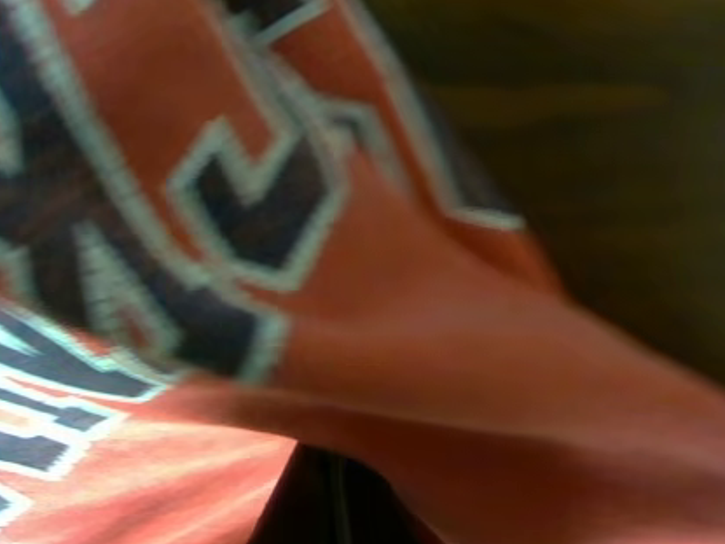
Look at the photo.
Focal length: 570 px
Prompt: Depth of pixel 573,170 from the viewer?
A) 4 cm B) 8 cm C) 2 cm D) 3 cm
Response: B) 8 cm

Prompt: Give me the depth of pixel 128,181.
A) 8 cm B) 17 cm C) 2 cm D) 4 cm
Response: A) 8 cm

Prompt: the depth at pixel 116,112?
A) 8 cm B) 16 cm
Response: A) 8 cm

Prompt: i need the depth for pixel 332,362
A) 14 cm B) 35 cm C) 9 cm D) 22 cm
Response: C) 9 cm

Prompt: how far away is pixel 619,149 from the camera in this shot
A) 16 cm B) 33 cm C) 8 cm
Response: C) 8 cm

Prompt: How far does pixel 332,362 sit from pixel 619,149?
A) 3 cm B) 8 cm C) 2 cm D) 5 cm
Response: D) 5 cm

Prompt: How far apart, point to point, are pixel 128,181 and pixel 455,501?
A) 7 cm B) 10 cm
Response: A) 7 cm

